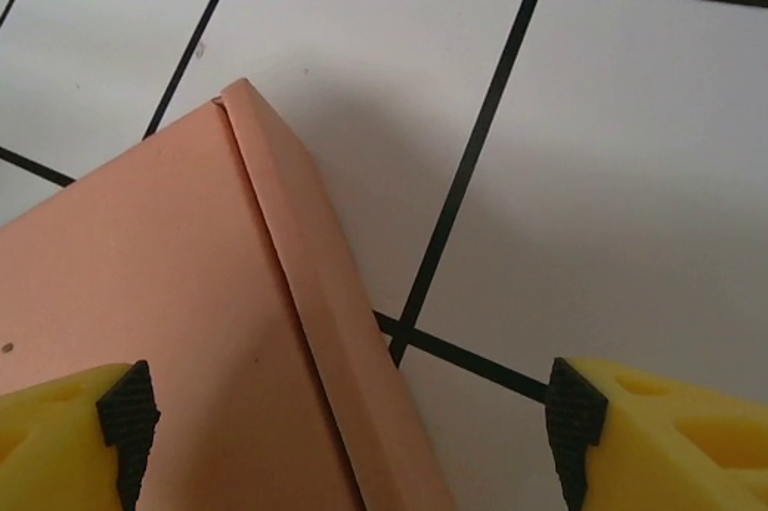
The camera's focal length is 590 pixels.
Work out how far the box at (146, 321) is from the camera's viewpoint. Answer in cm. Estimated at 11.6 centimeters.
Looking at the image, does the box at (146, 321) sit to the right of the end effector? No
